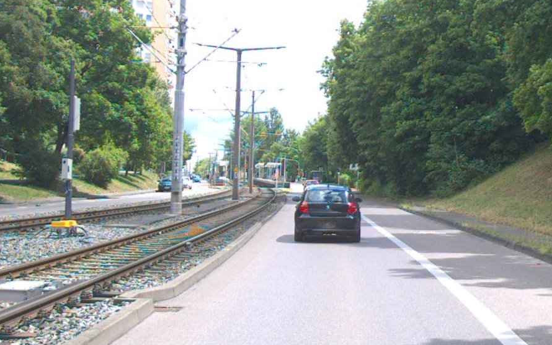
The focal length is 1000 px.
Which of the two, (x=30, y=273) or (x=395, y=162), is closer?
(x=30, y=273)

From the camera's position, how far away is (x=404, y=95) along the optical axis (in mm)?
65015

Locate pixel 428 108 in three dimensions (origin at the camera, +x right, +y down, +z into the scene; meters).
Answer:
(9.78, -3.87, 63.50)

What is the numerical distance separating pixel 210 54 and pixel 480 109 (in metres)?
23.5

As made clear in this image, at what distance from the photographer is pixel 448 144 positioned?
58.6 metres

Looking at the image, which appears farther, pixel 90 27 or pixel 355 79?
pixel 355 79

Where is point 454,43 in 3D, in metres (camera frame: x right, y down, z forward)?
(11.15, -7.69, 61.83)

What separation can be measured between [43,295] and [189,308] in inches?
77.3

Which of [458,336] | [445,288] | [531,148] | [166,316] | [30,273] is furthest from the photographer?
[531,148]

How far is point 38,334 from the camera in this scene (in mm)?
10312

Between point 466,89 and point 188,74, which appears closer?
point 188,74

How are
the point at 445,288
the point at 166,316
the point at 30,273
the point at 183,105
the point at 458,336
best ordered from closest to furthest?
the point at 458,336 → the point at 166,316 → the point at 445,288 → the point at 30,273 → the point at 183,105

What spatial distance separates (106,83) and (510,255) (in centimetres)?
5450

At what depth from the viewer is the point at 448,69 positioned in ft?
203

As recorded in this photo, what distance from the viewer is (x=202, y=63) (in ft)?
133

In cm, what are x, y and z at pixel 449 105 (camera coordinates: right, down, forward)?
(1064, -391, 6083)

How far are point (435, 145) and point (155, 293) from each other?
48.2 m

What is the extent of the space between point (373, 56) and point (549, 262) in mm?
50387

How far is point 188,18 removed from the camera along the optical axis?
40.5 m

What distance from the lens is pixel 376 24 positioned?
68.9m

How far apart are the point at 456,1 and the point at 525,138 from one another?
11132 mm

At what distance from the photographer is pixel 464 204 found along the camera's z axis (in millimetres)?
47829

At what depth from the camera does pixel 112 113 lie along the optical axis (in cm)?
6586
